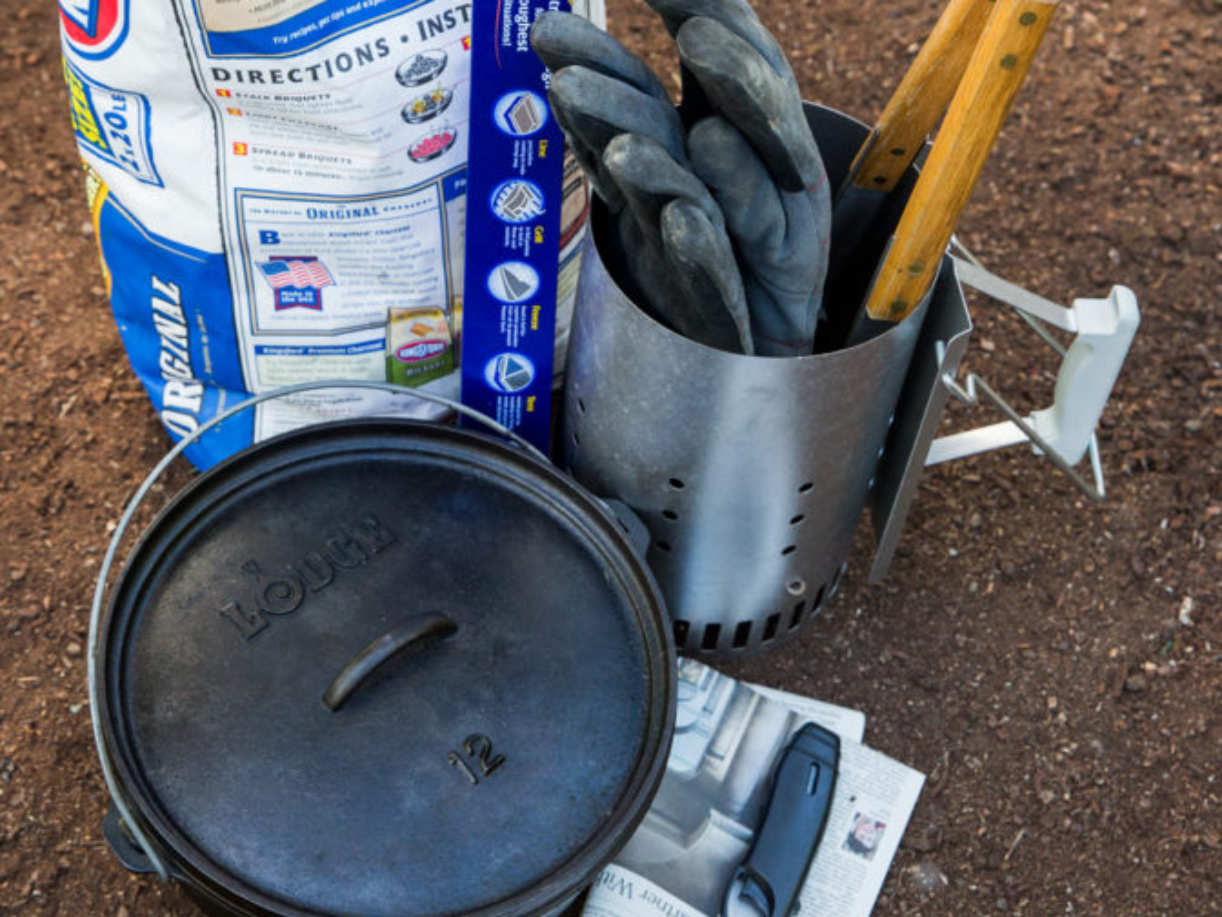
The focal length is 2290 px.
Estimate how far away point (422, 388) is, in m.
1.379
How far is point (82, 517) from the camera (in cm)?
142.2
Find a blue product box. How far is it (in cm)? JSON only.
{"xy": [515, 153], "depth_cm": 128.1}
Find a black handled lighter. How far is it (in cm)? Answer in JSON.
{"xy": [759, 901], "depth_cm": 124.5}
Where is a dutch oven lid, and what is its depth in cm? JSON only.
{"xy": [388, 677], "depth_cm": 118.1}
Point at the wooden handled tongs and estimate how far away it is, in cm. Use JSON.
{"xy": [966, 106], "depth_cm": 115.6}
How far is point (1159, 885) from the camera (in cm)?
128.2
